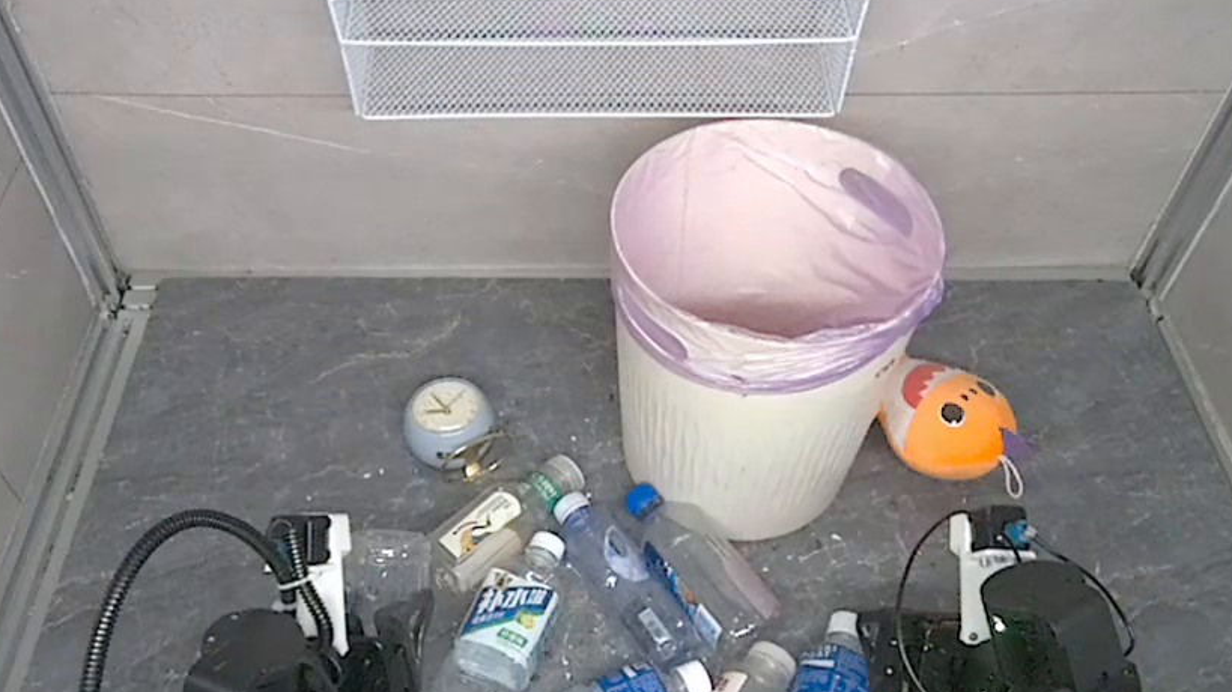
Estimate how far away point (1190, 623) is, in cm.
96.9
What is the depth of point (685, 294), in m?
1.067
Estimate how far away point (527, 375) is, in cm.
114.7
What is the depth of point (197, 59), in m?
1.052
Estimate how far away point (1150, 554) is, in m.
1.015
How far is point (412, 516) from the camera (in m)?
1.032
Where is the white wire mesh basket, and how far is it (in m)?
(426, 32), 0.898 m
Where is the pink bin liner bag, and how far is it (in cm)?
(757, 257), 103.4 cm
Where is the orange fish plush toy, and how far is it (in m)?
(957, 426), 0.986 m
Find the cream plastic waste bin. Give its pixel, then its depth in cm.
(755, 461), 89.9 cm
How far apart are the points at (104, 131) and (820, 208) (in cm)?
71.6
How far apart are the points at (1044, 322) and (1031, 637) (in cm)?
65.4
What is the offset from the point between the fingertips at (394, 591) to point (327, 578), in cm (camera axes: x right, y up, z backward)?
-2.8, 2.8, 9.7
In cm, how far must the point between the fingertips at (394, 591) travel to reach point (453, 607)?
16.4
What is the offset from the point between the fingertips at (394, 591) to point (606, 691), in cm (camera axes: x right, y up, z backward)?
15.8, -8.8, -5.0
